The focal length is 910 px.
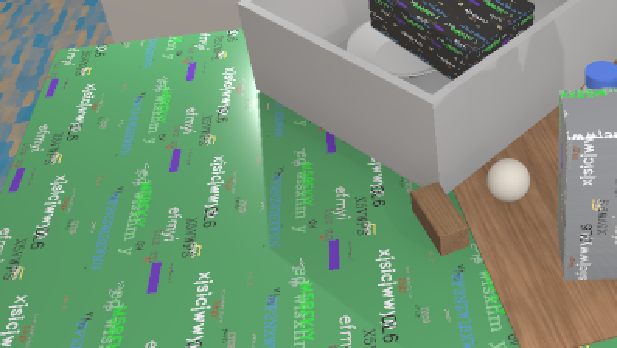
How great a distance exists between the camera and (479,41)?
0.968 meters

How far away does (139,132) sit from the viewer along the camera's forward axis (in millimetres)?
1080

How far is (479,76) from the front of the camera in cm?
86.8

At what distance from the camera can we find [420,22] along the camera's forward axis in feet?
3.295

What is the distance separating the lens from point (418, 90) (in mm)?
855

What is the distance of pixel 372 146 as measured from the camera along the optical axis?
96.6 cm

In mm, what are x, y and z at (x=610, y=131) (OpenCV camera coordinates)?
(238, -33, 700)

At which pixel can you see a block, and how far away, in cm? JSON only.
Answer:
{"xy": [440, 218], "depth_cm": 86.1}

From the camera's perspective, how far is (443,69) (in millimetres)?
1024

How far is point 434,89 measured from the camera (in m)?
1.048
